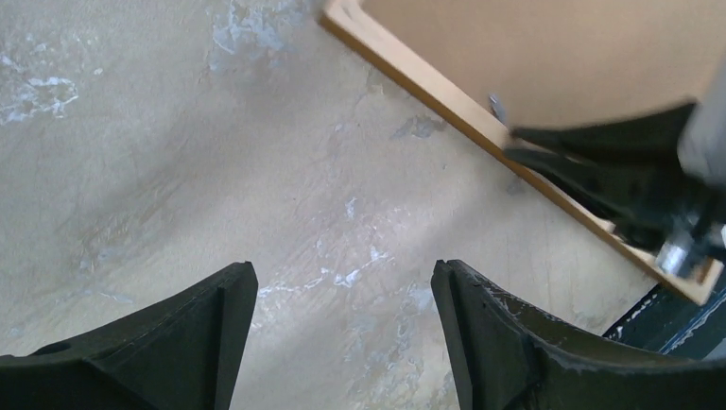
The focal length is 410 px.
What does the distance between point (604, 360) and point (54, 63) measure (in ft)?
0.827

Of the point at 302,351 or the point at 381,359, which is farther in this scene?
the point at 381,359

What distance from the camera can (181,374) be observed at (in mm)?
92

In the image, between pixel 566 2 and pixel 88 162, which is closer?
pixel 88 162

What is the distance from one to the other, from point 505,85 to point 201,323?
0.265m

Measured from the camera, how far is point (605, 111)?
32.7cm

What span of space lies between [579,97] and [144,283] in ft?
1.093

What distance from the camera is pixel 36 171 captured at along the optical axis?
20.4cm

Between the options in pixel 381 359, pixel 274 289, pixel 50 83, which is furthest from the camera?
pixel 381 359

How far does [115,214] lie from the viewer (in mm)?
219

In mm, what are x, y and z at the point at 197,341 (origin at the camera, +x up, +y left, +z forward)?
(-33, 40, 99)

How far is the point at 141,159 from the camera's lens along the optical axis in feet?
0.719

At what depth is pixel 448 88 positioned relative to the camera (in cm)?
27.0

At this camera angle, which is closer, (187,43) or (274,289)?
(187,43)

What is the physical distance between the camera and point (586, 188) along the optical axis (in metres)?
0.208

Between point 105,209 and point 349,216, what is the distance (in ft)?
0.451

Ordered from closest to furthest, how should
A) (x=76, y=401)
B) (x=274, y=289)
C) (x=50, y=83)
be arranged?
(x=76, y=401)
(x=50, y=83)
(x=274, y=289)

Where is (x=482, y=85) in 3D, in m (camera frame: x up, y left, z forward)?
(0.085, -0.085, 0.285)

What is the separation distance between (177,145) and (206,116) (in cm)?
2.3

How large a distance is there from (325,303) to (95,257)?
0.135 metres

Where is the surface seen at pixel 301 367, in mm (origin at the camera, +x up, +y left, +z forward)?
(-107, 41, 269)

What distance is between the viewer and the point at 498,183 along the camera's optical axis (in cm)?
30.3

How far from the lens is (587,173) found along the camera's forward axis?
0.206 m
